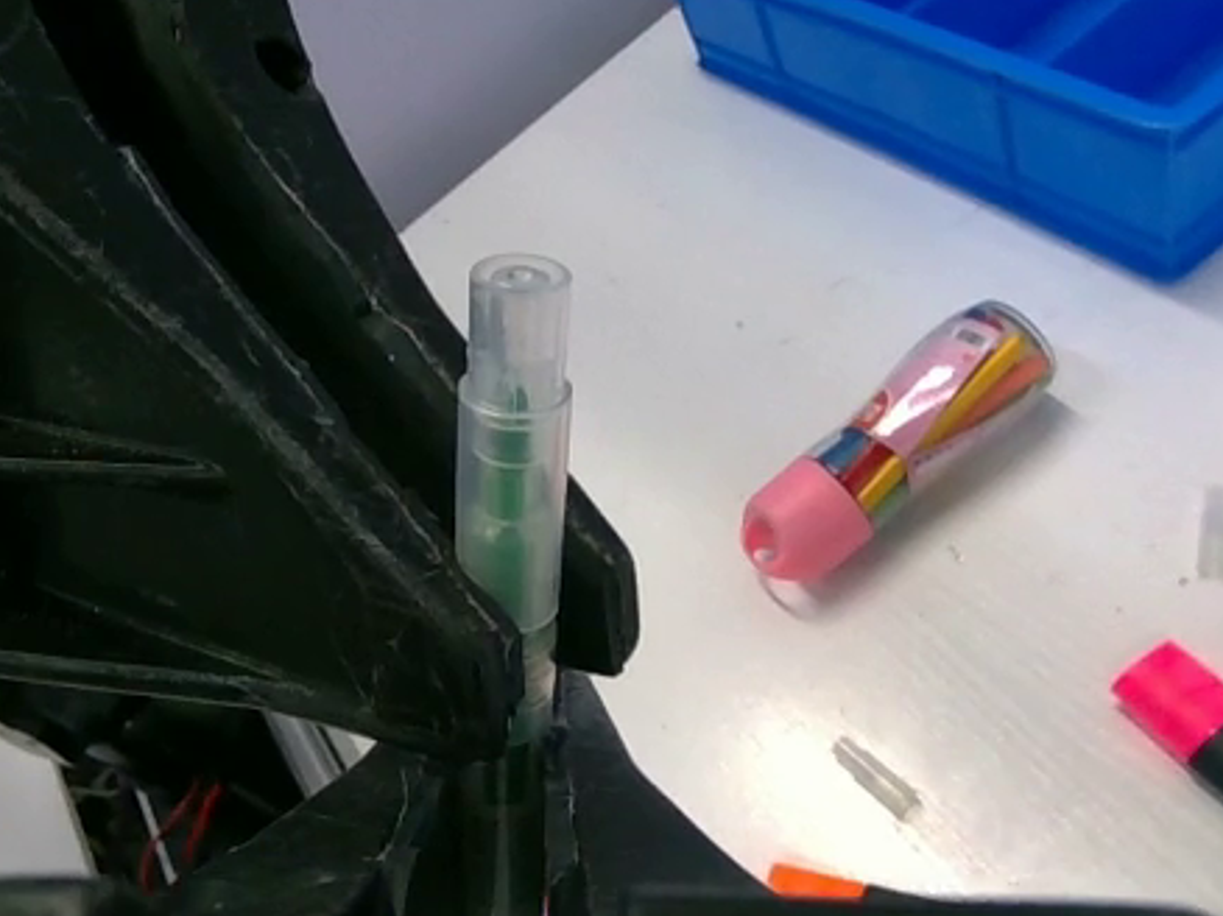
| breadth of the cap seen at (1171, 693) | 3.0 centimetres |
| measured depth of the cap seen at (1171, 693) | 34.0 centimetres |
